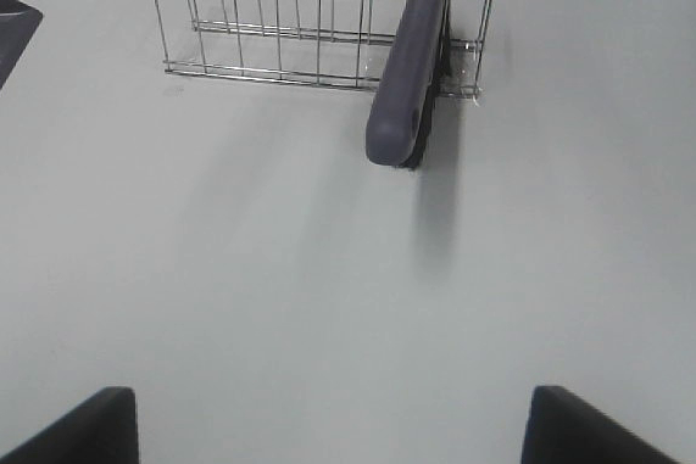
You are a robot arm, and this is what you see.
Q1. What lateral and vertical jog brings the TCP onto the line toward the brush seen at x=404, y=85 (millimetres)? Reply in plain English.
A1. That's 43 millimeters to the right and 49 millimeters up.

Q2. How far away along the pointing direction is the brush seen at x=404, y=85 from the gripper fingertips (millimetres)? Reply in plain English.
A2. Around 232 millimeters forward.

